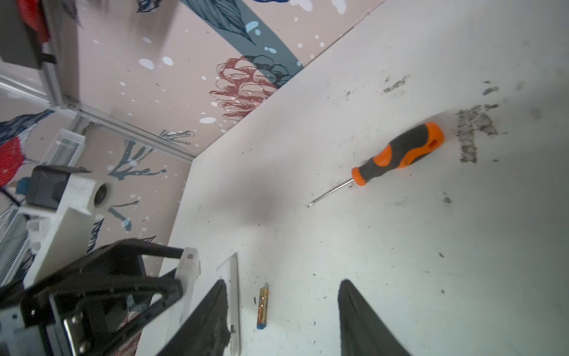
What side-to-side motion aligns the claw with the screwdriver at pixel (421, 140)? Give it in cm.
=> right: 11.3 centimeters
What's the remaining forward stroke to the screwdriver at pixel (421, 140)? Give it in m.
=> 0.093 meters
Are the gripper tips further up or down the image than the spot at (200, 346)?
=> up
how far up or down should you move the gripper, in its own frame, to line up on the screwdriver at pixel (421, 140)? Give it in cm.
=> up: 3.9 centimeters
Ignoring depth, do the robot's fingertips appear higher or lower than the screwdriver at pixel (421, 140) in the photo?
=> lower
